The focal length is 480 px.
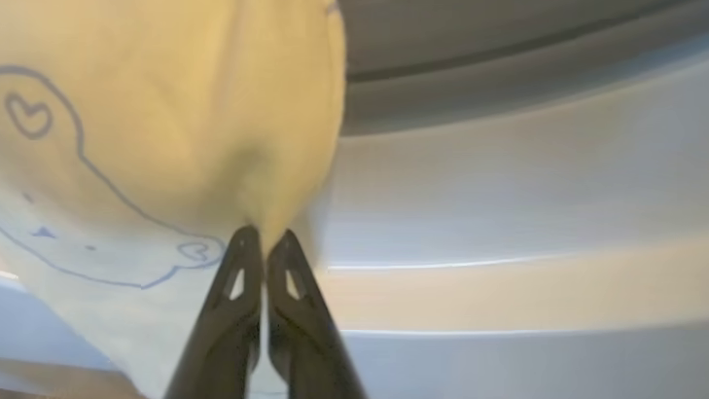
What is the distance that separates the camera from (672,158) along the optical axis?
0.403ft

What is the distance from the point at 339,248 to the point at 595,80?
0.280ft

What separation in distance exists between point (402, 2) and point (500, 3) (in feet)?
0.057

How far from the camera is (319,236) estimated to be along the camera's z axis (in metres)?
0.155

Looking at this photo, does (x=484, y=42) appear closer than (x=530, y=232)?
Yes

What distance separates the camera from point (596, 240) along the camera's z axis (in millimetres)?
145

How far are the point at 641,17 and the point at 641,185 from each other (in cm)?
5.1

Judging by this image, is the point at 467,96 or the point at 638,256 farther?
the point at 638,256

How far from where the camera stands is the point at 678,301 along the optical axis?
14.6 centimetres

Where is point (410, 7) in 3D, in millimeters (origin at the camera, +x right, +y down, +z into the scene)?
(10, -36, 90)

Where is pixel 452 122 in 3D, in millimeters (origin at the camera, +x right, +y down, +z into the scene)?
(22, -18, 115)

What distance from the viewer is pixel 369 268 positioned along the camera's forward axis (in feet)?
0.533

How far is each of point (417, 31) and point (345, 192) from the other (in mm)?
55

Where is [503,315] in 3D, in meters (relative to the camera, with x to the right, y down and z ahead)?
(0.045, 0.036, 0.158)

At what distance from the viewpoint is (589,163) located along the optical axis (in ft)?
0.412

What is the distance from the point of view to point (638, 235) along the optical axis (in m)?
0.142

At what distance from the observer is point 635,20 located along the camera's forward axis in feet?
0.306

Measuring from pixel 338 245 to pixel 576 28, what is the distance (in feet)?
0.298

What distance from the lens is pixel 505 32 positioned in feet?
0.311

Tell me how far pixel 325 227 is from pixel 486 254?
0.160 feet
